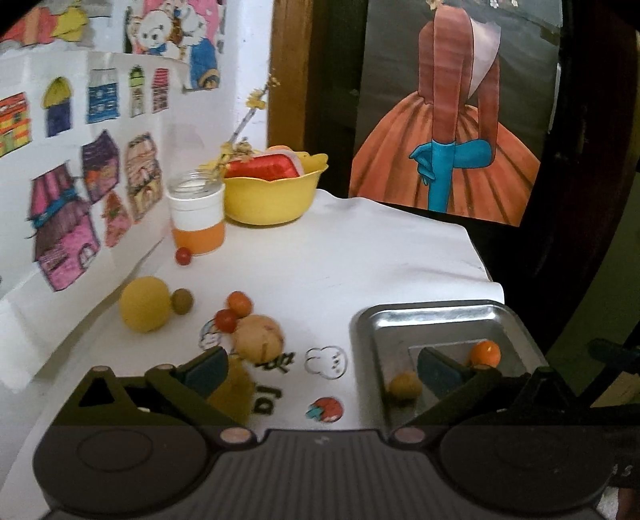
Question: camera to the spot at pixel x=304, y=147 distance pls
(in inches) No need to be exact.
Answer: roughly 23 in

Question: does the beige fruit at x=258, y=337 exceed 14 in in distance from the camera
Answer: no

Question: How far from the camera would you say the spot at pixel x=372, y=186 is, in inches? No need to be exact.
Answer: roughly 33 in

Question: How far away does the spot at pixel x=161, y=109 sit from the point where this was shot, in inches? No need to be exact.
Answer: roughly 12 in

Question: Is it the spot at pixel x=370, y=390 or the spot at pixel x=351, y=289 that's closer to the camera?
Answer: the spot at pixel x=370, y=390

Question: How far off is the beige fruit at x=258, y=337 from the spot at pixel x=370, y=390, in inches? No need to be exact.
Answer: roughly 4 in

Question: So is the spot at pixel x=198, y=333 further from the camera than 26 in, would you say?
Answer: no

